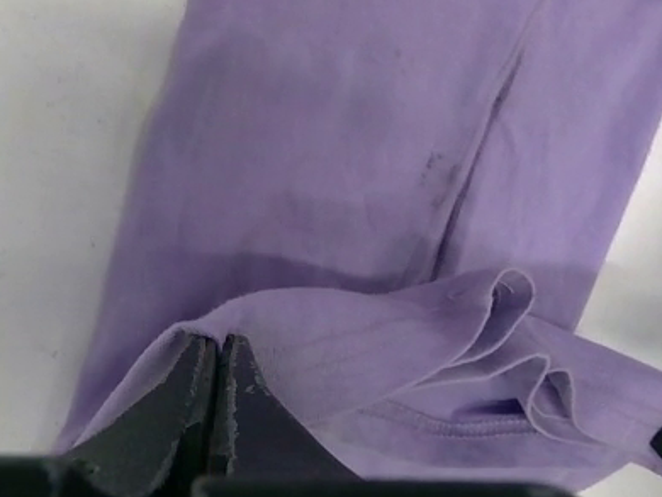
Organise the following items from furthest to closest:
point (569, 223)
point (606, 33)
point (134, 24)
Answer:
point (569, 223) → point (606, 33) → point (134, 24)

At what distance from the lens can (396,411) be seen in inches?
9.46

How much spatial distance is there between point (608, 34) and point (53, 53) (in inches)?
8.79

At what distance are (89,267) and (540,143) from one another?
0.193 m

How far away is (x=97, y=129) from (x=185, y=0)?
4.7 centimetres

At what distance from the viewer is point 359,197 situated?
24.8 centimetres

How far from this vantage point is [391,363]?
0.615ft

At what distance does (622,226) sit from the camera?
34.9cm

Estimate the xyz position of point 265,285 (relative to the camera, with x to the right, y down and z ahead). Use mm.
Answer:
(-24, 14, 240)

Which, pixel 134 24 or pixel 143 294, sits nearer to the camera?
pixel 134 24

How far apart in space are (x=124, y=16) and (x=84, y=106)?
0.029 m

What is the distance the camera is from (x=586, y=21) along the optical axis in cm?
28.2

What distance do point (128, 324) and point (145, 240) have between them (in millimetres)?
30

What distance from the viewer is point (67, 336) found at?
0.692 ft

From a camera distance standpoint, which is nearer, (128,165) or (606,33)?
(128,165)

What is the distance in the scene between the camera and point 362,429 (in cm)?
23.6

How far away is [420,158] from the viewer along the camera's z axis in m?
0.258

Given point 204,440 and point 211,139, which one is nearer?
point 204,440

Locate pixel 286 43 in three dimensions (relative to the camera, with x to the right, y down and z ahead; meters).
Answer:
(-0.015, -0.066, 0.217)

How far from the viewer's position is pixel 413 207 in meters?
0.263

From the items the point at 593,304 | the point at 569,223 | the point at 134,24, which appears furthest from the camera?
the point at 593,304

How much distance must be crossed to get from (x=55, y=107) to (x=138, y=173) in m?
0.032

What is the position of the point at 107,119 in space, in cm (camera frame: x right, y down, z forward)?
(-6.8, -3.9, 19.6)
